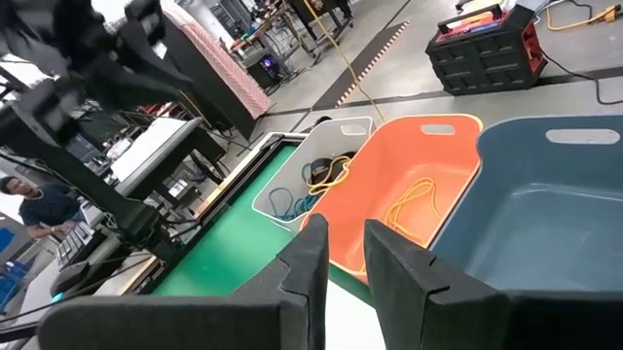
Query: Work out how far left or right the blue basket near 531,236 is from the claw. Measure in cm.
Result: Right: 18 cm.
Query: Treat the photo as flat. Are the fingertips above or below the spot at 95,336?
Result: Above.
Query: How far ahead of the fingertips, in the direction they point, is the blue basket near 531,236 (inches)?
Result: 6 in.
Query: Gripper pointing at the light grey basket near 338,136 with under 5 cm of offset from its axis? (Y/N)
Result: N.
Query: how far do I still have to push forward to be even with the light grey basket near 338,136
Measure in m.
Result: 0.44 m.
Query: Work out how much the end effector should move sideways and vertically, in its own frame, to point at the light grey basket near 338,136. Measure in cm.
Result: Right: 3 cm, down: 7 cm.
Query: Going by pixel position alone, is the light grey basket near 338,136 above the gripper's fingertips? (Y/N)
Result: Y.
